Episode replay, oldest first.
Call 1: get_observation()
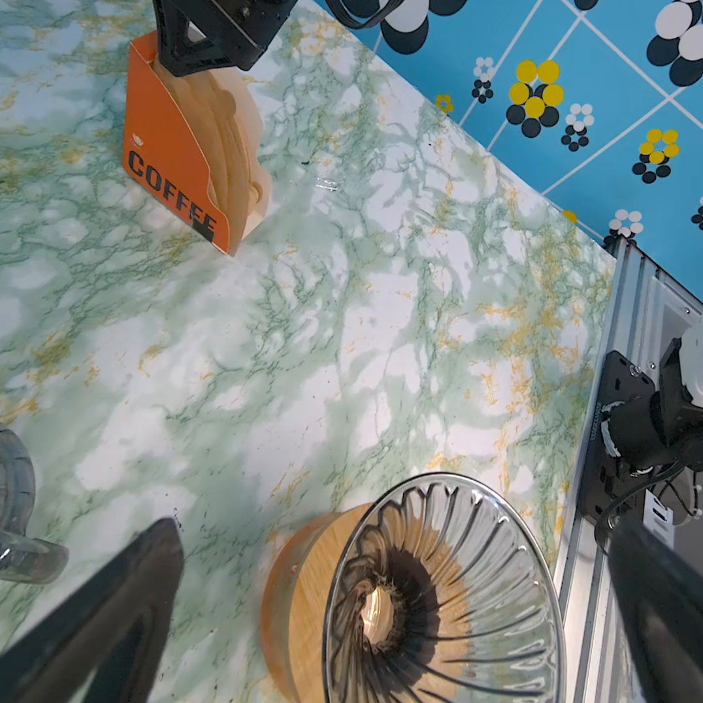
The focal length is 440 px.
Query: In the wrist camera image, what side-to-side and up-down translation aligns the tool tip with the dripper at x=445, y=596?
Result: 3.0 centimeters right, 15.6 centimeters down
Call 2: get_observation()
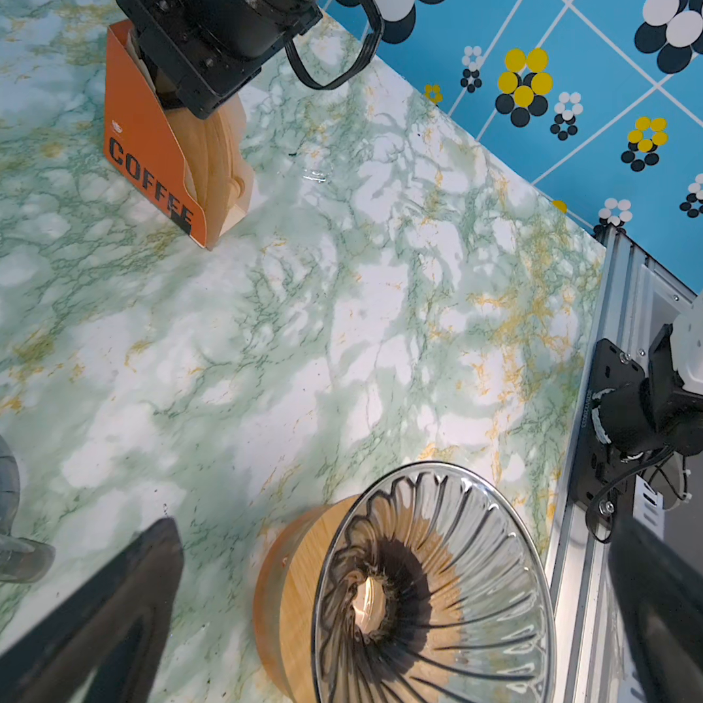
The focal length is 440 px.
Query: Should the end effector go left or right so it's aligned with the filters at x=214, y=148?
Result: Left
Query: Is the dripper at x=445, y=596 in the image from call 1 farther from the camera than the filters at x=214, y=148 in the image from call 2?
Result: No
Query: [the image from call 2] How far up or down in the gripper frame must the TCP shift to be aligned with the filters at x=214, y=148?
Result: 2.6 centimeters up
